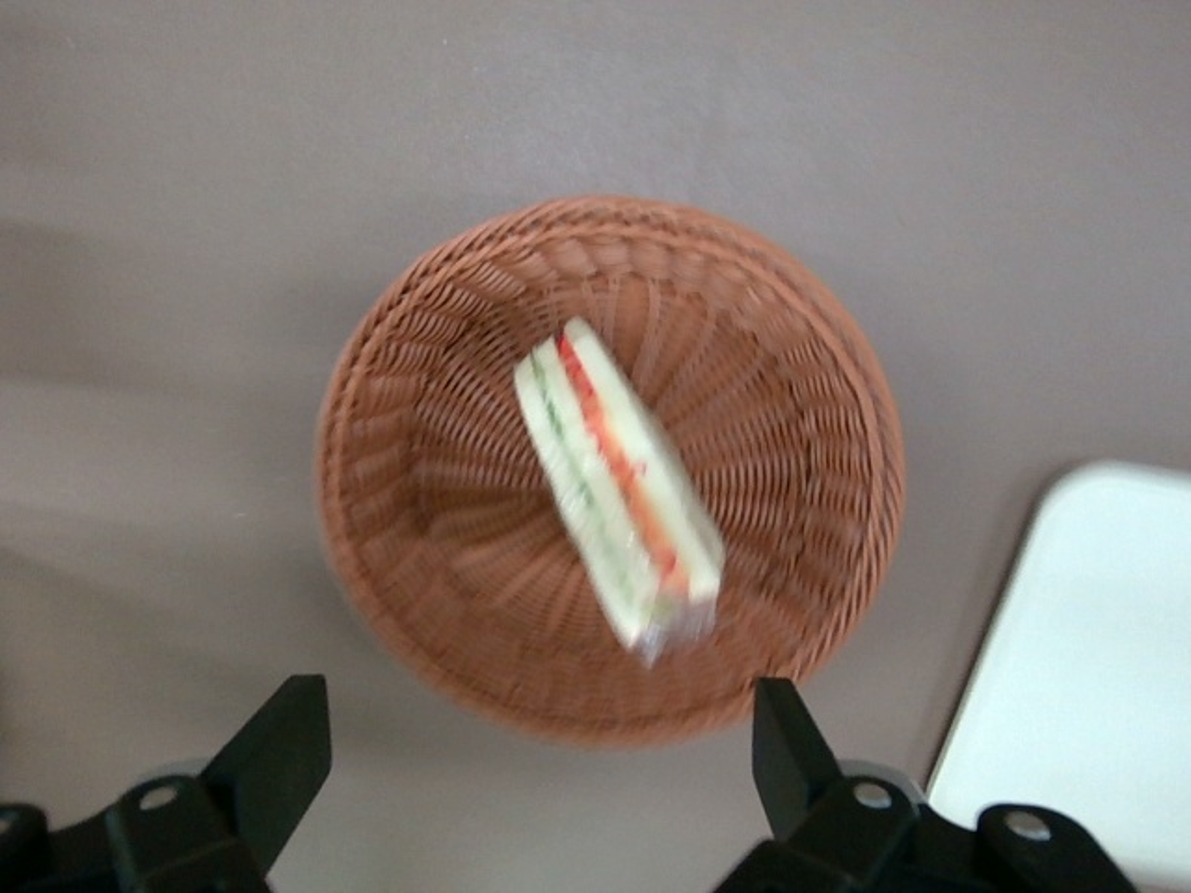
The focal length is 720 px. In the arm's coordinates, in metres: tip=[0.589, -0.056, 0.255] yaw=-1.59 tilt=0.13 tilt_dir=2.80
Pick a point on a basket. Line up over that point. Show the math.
Basket: at (750, 363)
Where the gripper would land: (585, 471)
Offset right in the image ≈ 0.083 m
Offset up in the image ≈ 0.036 m
Image right, in the arm's axes = (cos(yaw), sin(yaw)) = (cos(-1.59), sin(-1.59)) = (-0.019, -1.000)
Image up, in the arm's axes = (-sin(yaw), cos(yaw)) = (1.000, -0.019)
Move = offset right · image right + offset up · image up = 0.083 · (-0.019, -1.000) + 0.036 · (1.000, -0.019) = (0.034, -0.084) m
Target = tip + move = (0.589, -0.056) + (0.034, -0.084) = (0.623, -0.140) m
Distance to move = √(0.034² + (-0.084)²) = 0.091 m
Lined up already (within 0.02 m)? 0.091 ≥ 0.02, so no
